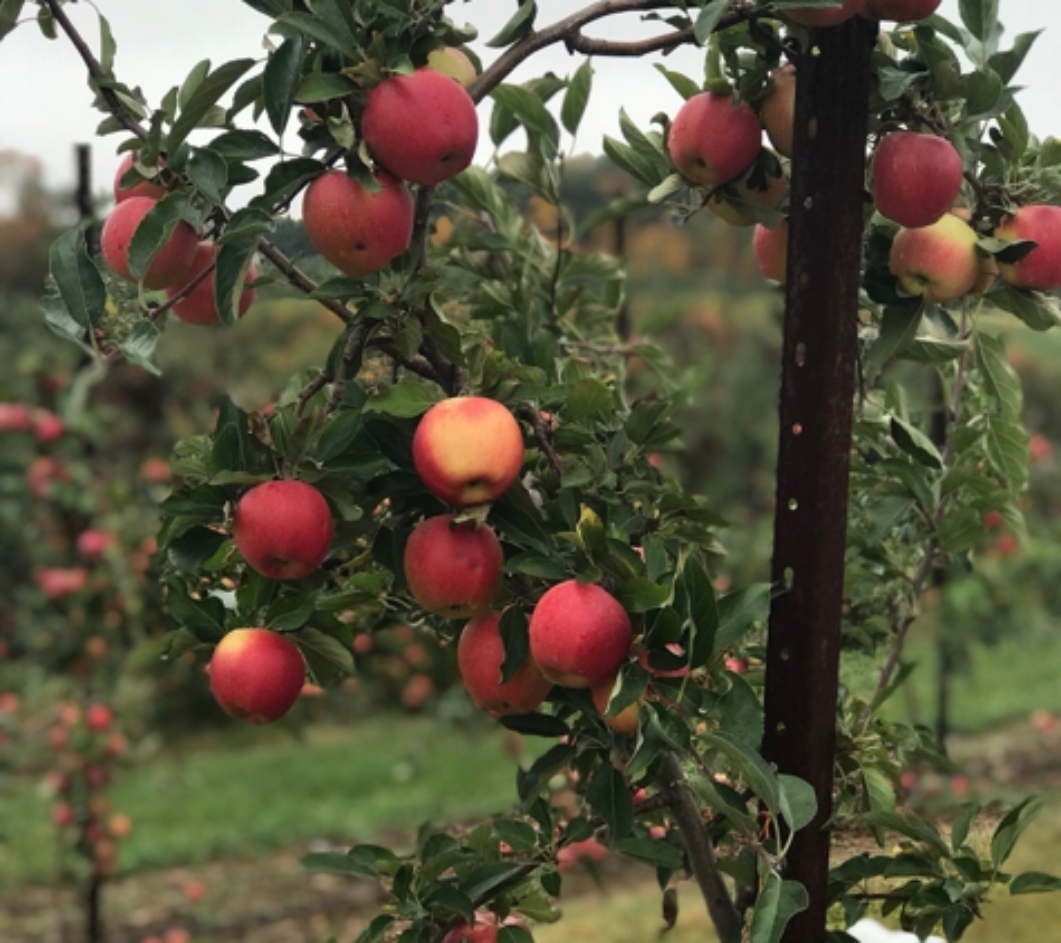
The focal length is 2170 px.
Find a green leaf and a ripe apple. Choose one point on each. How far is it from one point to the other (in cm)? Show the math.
Green leaf: pixel (282, 81), depth ~ 138.7 cm
Ripe apple: pixel (421, 126), depth ~ 137.0 cm
Gap in the image plane ~ 9.5 cm
Depth gap = 138.7 - 137.0 = 1.7 cm
Straight-line distance = sqrt(gap in the image plane**2 + depth gap**2) = sqrt(9.5**2 + 1.7**2) = 9.7 cm
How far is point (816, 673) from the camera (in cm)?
152.3
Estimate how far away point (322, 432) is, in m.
1.41
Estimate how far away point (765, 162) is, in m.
1.58
